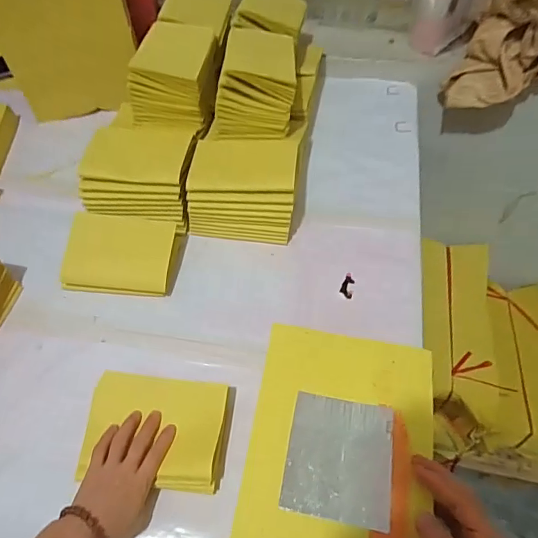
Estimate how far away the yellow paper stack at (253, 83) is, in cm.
75.9
